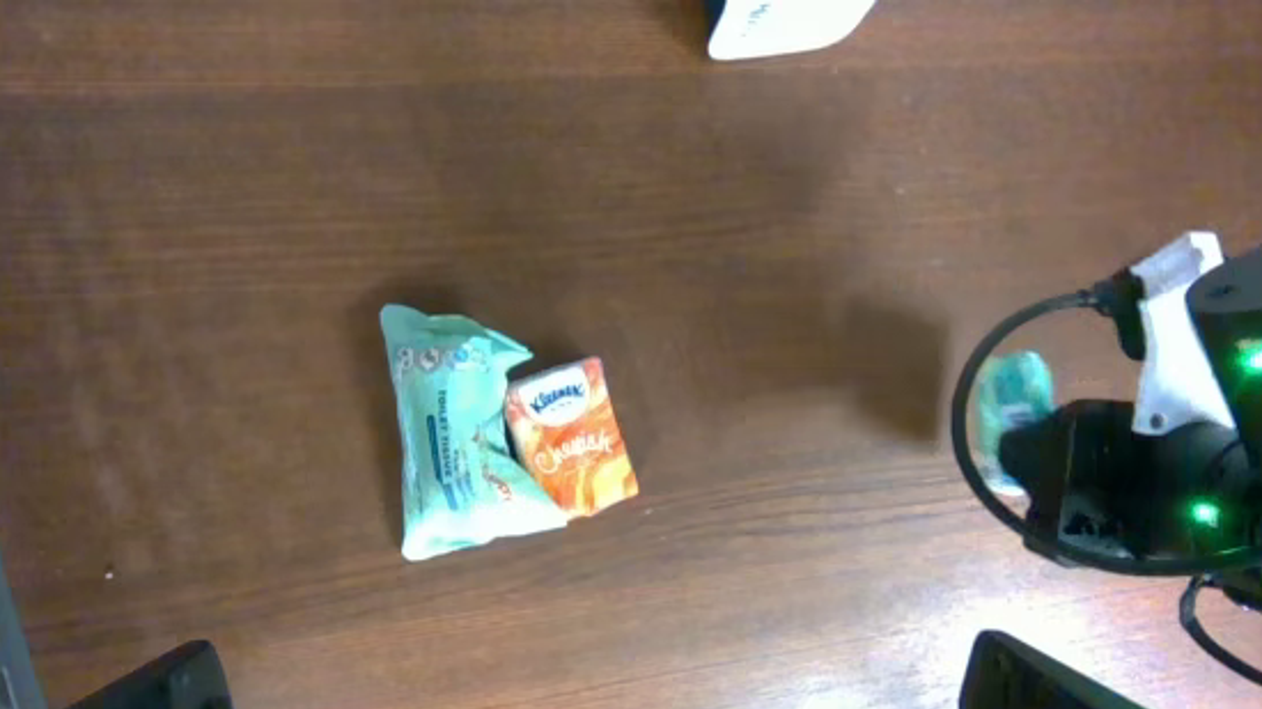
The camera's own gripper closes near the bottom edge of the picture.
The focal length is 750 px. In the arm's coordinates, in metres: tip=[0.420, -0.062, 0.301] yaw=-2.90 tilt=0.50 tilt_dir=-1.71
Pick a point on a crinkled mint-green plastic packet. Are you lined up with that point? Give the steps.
Crinkled mint-green plastic packet: pixel (473, 496)
Spot straight below the gripper: (487, 487)
Gap right in the image ≈ -0.006 m
Gap up in the image ≈ -0.005 m
Image right, in the arm's axes = (cos(yaw), sin(yaw)) = (cos(-2.90), sin(-2.90)) = (-0.971, -0.239)
Image up, in the arm's axes = (-sin(yaw), cos(yaw)) = (0.239, -0.971)
Move = gap right * image right + gap up * image up = -0.006 * (-0.971, -0.239) + (-0.005) * (0.239, -0.971) = (0.005, 0.006) m
Goal = tip + move = (0.420, -0.062) + (0.005, 0.006) = (0.425, -0.056) m
Length of the move = sqrt(0.005^2 + 0.006^2) = 0.008 m
Lined up (within 0.02 m)? 0.008 < 0.02, so yes
